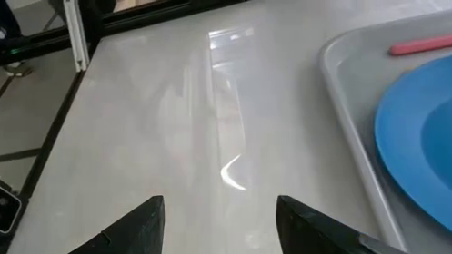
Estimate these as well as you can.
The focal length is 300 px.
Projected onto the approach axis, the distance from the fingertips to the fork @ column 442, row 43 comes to 27.3 centimetres.
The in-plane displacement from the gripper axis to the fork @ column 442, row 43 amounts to 27.1 centimetres to the right and 6.8 centimetres up.
